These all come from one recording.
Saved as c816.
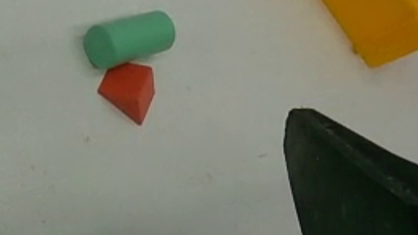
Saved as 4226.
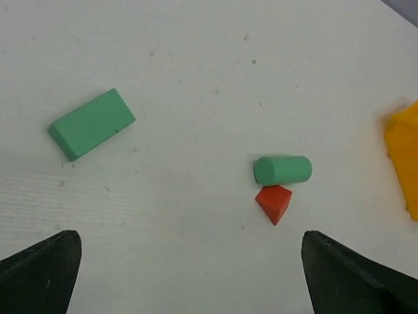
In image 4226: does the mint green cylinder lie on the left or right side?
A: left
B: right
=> B
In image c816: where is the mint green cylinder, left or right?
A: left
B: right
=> A
